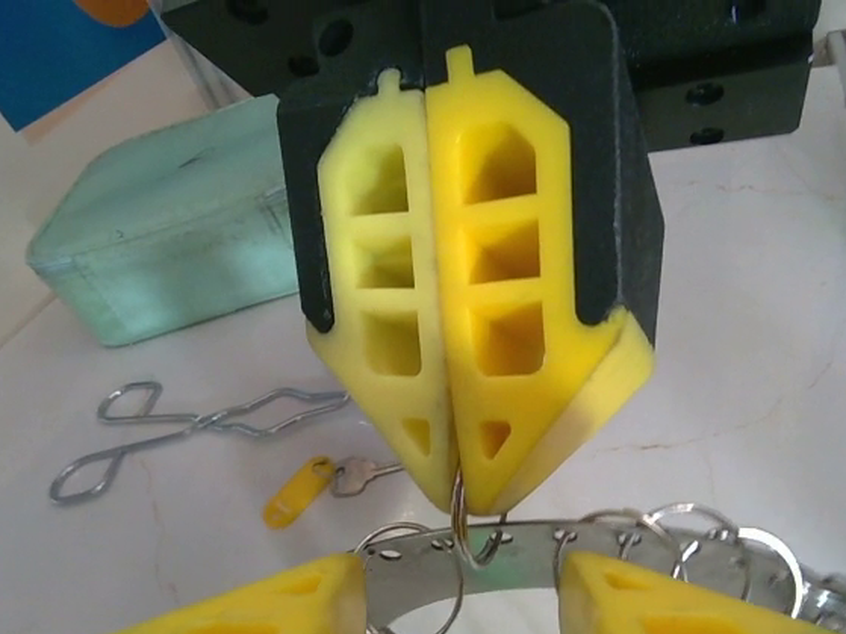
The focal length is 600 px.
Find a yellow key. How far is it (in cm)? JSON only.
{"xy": [311, 480], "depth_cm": 33.6}
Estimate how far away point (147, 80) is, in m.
0.734
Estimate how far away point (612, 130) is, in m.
0.072
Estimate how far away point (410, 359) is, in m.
0.097
